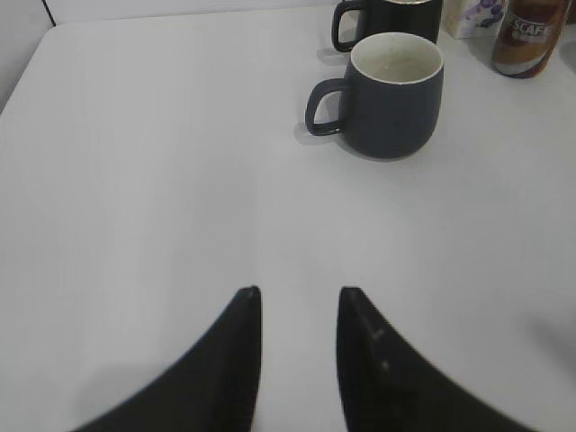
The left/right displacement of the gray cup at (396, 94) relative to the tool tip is 8.3 cm right.
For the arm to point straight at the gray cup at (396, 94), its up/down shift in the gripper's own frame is 2.7 cm up.
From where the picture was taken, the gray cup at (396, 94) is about 36.0 cm away.
